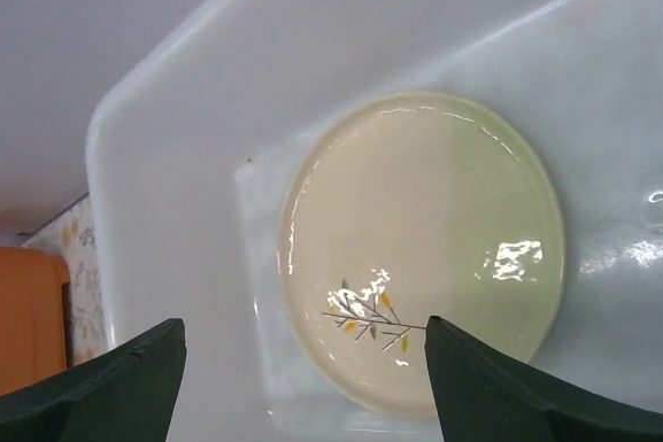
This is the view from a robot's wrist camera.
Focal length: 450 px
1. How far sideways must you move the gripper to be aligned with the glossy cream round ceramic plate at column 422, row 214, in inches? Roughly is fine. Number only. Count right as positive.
3
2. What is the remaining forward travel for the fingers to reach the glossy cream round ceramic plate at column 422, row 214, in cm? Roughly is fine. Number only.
14
